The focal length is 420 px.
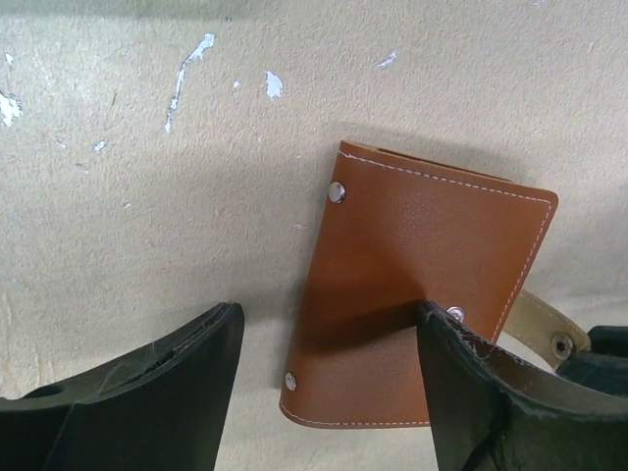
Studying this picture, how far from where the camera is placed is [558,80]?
143 millimetres

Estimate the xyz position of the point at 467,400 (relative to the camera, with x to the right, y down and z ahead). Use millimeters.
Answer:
(33, 35, 86)

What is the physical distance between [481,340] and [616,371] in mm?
66

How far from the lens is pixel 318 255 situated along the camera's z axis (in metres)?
0.14

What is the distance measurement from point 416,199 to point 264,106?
0.182 feet

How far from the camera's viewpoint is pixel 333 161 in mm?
140

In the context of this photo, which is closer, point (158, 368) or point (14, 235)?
point (158, 368)

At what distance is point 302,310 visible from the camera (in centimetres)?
15.0

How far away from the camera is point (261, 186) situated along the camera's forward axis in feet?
0.46

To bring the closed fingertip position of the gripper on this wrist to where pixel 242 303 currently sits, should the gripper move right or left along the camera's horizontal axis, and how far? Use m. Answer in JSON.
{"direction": "left", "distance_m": 0.030}

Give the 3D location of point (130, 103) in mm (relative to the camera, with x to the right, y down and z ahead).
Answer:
(-52, -37, 124)

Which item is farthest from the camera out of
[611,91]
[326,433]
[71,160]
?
[326,433]

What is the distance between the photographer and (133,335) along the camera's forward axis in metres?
0.15

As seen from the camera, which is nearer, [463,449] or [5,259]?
[463,449]

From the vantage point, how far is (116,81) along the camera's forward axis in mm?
122

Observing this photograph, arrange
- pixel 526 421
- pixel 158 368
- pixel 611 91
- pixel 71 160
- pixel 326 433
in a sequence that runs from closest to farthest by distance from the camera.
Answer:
pixel 526 421 → pixel 158 368 → pixel 71 160 → pixel 611 91 → pixel 326 433

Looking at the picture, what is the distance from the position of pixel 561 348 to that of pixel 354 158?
109 millimetres

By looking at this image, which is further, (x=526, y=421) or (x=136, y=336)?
(x=136, y=336)

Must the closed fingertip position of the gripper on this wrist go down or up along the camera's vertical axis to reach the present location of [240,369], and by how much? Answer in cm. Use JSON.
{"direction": "down", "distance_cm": 2.5}

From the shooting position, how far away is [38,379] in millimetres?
152

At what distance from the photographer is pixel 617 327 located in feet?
0.50

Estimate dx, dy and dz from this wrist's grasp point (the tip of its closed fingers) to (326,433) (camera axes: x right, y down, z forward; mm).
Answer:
(1, 61, 38)

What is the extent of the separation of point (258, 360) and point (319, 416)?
0.103 ft

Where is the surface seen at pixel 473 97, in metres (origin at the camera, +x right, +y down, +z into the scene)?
(0.055, -0.047, 0.140)

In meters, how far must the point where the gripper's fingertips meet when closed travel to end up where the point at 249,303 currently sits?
0.03

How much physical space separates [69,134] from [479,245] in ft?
0.43

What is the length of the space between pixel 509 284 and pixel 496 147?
0.05m
